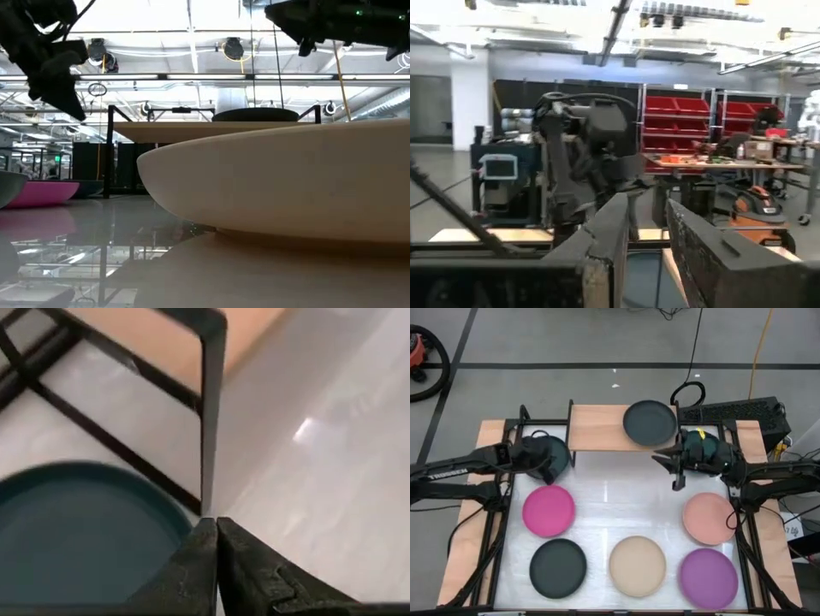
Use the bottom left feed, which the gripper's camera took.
Is it the spot at pixel [297, 537] or the spot at pixel [140, 391] that's farther from the camera? Answer in a sentence. Of the spot at pixel [297, 537] and the spot at pixel [140, 391], the camera is farther from the spot at pixel [140, 391].
Is the dark teal plate seen at [28, 556] out past 50 cm from the camera? Nope
How big is the depth gap between the spot at pixel [89, 354] and the spot at pixel [196, 614] (centimetres)? Answer in a sentence. The spot at pixel [89, 354] is more remote from the camera than the spot at pixel [196, 614] by 27.3 cm.
